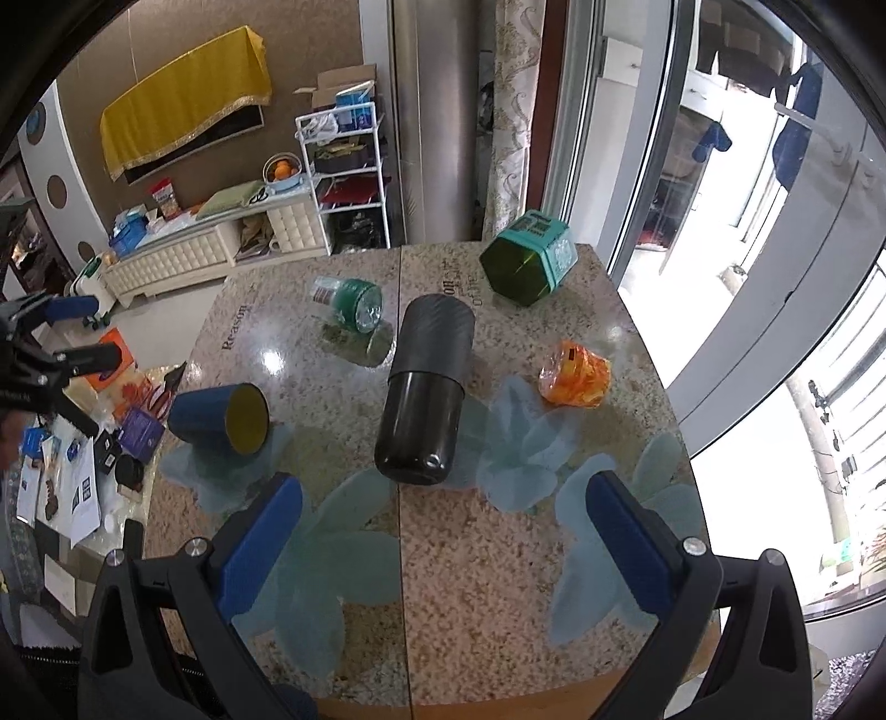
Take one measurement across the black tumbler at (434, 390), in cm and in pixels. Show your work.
Physical size ≈ 6.8 cm
Endpoints: (388, 381), (463, 396)
Size in the image = sqrt((463 - 388)^2 + (396 - 381)^2) = 76 px
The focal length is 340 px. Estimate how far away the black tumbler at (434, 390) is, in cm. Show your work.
Depth = focal length * physical size / size in the image = 340 * 6.8 / 76 = 30.4 cm
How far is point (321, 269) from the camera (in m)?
0.49
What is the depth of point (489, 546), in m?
0.28
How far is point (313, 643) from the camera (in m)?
0.22
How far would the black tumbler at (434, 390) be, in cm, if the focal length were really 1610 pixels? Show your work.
Depth = focal length * physical size / size in the image = 1610 * 6.8 / 76 = 144.1 cm
